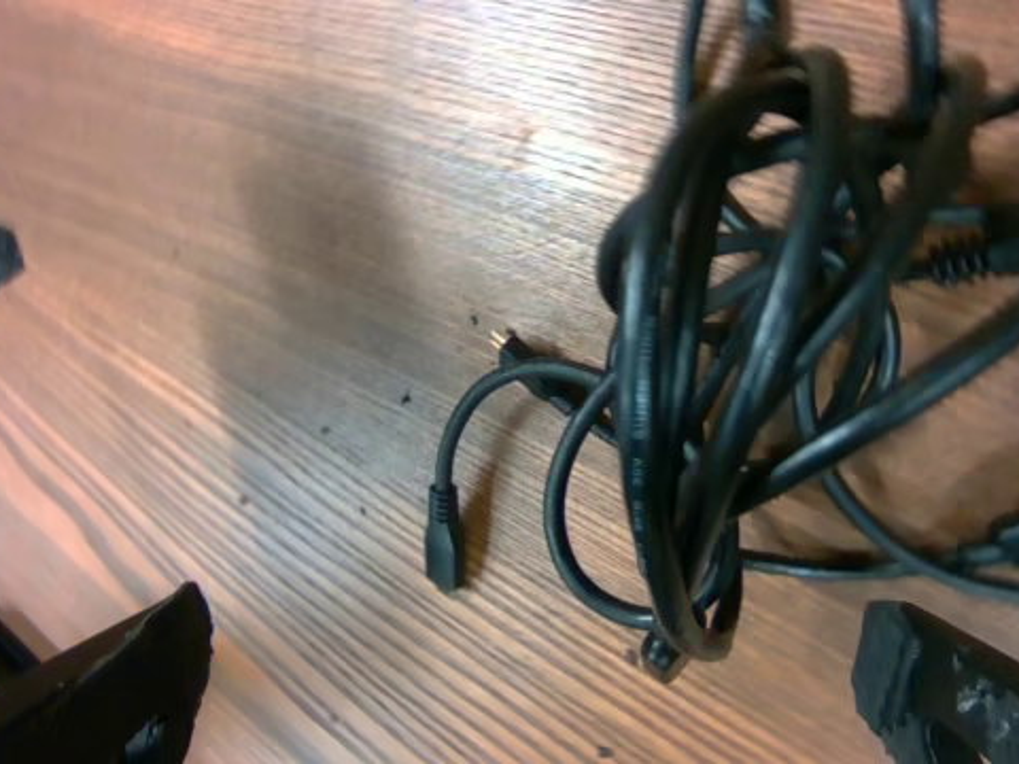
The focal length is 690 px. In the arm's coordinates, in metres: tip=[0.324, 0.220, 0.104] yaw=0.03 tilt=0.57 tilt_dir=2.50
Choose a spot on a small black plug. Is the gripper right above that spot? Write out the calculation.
Small black plug: at (444, 497)
Going straight down, the gripper lands at: (723, 471)
Error right in the picture ≈ -0.092 m
Error up in the picture ≈ -0.017 m
Picture right, in the arm's axes = (cos(yaw), sin(yaw)) = (cos(0.03), sin(0.03)) = (1.000, 0.030)
Picture up, in the arm's axes = (-sin(yaw), cos(yaw)) = (-0.030, 1.000)
Move = error right × picture right + error up × picture up = -0.092 × (1.000, 0.030) + (-0.017) × (-0.030, 1.000) = (-0.091, -0.020) m
Target = tip + move = (0.324, 0.220) + (-0.091, -0.020) = (0.233, 0.200) m
Distance to move = √((-0.091)² + (-0.020)²) = 0.093 m
Lined up (within 0.02 m)? 0.093 ≥ 0.02, so no
